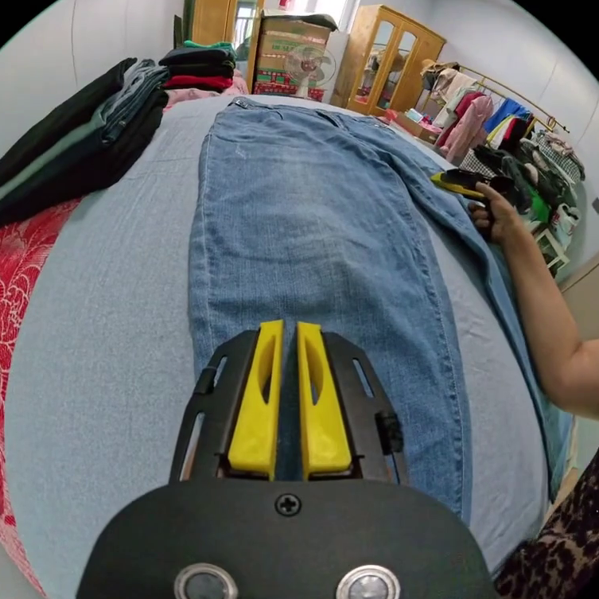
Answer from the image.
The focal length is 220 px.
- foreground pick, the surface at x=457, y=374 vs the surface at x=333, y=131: surface at x=457, y=374
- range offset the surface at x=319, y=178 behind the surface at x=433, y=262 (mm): 44
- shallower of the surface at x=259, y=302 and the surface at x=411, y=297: surface at x=259, y=302
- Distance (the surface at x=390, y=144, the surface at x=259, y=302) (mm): 586
